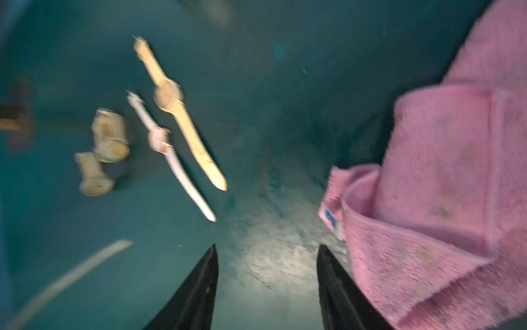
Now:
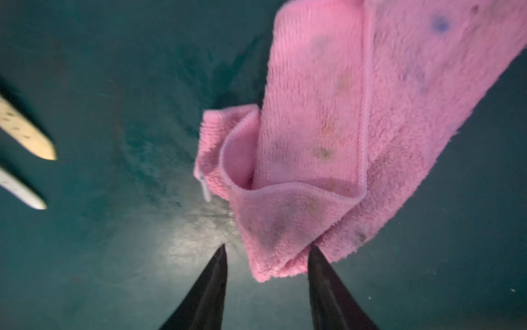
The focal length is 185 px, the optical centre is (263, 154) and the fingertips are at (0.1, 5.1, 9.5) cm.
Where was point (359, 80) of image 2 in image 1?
[485, 153]
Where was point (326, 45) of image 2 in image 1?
[449, 124]
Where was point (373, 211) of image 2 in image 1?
[515, 284]
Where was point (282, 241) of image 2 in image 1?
[394, 289]
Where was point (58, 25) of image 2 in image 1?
[239, 110]
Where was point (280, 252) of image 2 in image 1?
[394, 300]
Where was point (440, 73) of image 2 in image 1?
out of view
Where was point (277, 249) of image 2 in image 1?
[389, 296]
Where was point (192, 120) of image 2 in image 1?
[317, 173]
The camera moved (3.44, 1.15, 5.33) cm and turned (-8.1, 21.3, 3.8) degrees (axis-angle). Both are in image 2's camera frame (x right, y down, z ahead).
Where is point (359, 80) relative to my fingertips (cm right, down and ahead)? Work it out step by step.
Same point in image 1: (485, 153)
Lens distortion: small, but non-square pixels can throw off triangulation
Estimated depth ≈ 10.1 cm
Right of the camera ≈ 5.2 cm
Down from the camera ≈ -3.8 cm
From the fingertips = (right, down, depth) - fingertips = (5.2, -3.8, 10.1) - (0.1, 5.1, 9.5) = (5.1, -8.9, 0.6) cm
Would closing now pinch that exact spot? no
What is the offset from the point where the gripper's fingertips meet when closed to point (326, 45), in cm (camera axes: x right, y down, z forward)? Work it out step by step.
Same point in image 1: (449, 124)
Lens distortion: small, but non-square pixels can throw off triangulation
Estimated depth ≈ 10.1 cm
Right of the camera ≈ 3.5 cm
Down from the camera ≈ -5.5 cm
From the fingertips = (right, down, depth) - fingertips = (3.5, -5.5, 10.1) - (0.1, 5.1, 9.5) = (3.4, -10.6, 0.6) cm
Would closing now pinch that exact spot? no
